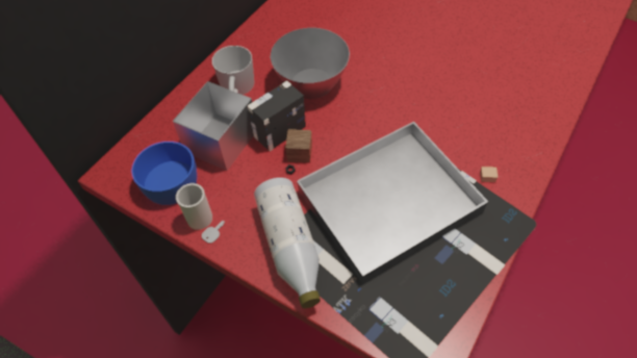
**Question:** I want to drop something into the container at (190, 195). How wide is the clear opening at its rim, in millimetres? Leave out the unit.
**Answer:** 39

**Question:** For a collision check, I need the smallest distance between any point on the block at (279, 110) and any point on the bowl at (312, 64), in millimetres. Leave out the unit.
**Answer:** 11

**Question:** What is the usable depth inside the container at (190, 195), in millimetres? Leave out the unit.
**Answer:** 70

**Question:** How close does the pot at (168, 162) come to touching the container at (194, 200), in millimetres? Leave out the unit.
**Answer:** 23

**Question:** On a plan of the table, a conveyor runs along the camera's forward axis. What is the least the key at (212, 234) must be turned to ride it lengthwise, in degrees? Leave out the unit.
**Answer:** 41

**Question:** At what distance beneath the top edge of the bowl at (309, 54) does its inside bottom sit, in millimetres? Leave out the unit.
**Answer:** 79

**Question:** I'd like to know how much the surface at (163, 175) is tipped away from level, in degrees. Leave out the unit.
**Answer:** 0

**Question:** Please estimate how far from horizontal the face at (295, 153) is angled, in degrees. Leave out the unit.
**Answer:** 89

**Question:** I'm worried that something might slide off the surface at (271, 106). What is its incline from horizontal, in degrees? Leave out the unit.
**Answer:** 0

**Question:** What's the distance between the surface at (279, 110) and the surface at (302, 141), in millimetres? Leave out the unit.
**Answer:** 67

